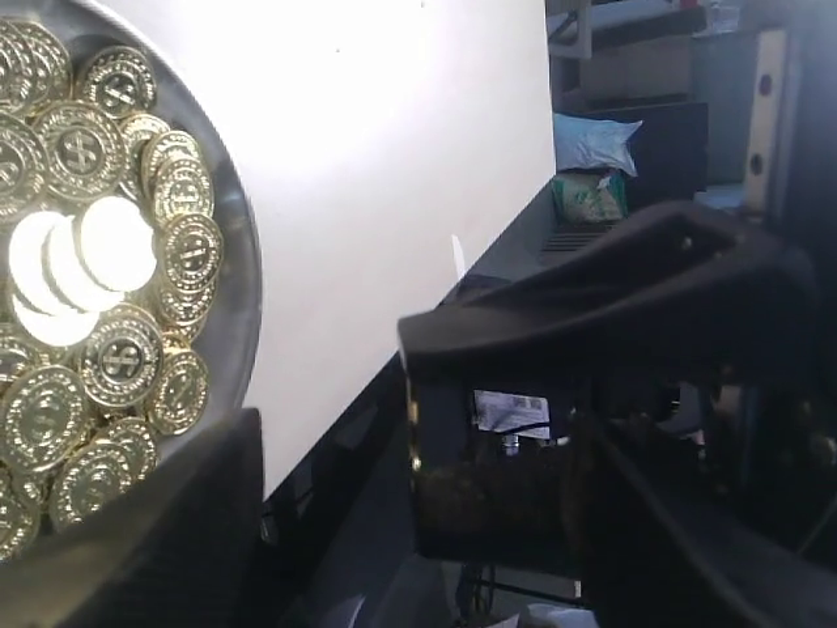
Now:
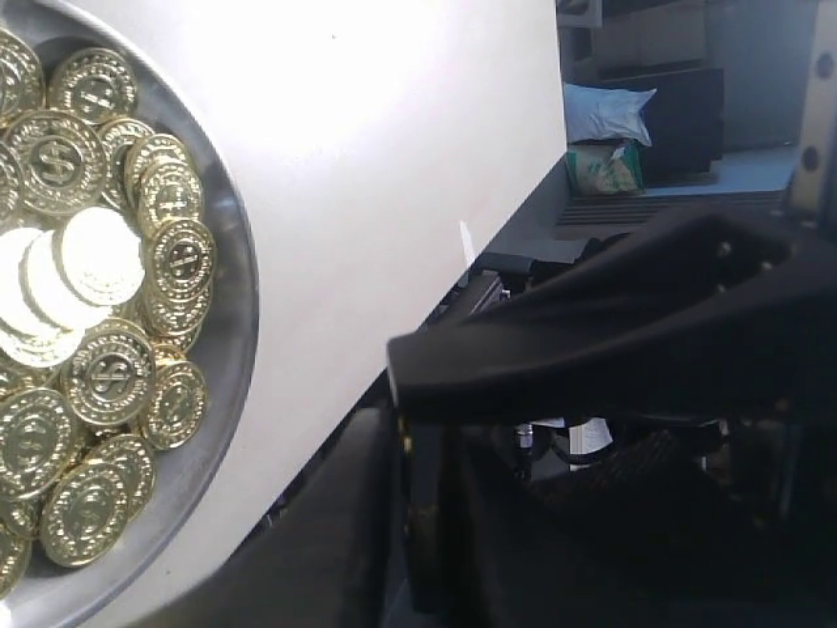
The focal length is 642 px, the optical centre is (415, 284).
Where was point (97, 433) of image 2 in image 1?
[106, 415]
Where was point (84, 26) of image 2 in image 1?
[110, 25]
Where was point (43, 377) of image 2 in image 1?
[59, 355]
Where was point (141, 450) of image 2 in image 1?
[146, 434]
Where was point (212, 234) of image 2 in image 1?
[220, 230]
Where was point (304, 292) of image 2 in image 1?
[303, 292]
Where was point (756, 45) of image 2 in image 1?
[739, 81]
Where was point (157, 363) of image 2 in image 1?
[164, 350]
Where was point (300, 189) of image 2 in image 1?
[302, 193]
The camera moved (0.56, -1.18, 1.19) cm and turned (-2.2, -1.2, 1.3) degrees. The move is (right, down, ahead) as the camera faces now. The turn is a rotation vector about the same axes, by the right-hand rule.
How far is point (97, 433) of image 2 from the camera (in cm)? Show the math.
In image 1: (106, 415)
Lens distortion: small
Corrected for the turn = (106, 415) rotated by (2.2, 1.2, -1.3) degrees = (127, 395)
Shift in y = 395 - 433 = -38 px
Pixels from centre = 395 - 284 = 111 px
Depth = (focal length · move down - pixels from centre · move ahead) / shift = (642 · (-1.18) - 111 · 1.19) / (-38) = (-757.56 - 132.09) / (-38) = -889.65 / (-38) = 23.4 cm
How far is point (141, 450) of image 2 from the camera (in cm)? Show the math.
In image 1: (146, 434)
Lens distortion: small
Corrected for the turn = (146, 434) rotated by (2.2, 1.2, -1.3) degrees = (167, 413)
Shift in y = 413 - 450 = -37 px
Pixels from centre = 413 - 284 = 129 px
Depth = (focal length · move down - pixels from centre · move ahead) / shift = (642 · (-1.18) - 129 · 1.19) / (-37) = (-757.56 - 153.51) / (-37) = -911.07 / (-37) = 24.6 cm
